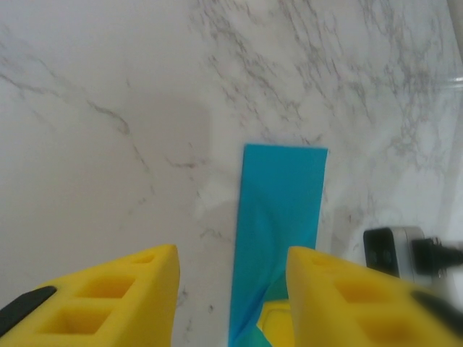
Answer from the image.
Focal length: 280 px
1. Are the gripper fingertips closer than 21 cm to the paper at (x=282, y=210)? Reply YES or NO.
YES.
